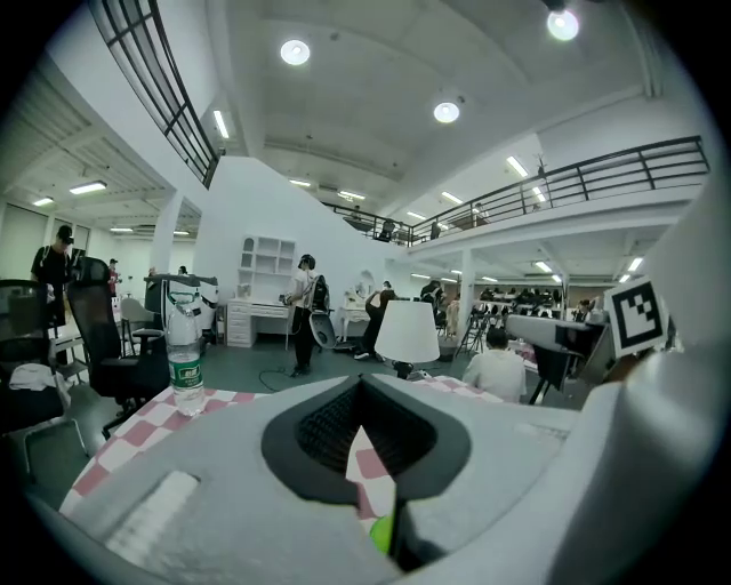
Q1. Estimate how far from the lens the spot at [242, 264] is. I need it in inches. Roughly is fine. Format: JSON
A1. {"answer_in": 108}

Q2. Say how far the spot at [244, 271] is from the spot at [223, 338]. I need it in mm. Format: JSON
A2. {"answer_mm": 1207}

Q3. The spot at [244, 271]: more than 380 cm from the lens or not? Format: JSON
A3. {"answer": false}

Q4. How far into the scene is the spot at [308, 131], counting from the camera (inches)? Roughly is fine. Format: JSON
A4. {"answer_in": 169}

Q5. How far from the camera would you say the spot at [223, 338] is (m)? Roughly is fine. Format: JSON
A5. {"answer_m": 2.30}

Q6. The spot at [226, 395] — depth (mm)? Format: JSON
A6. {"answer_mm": 422}

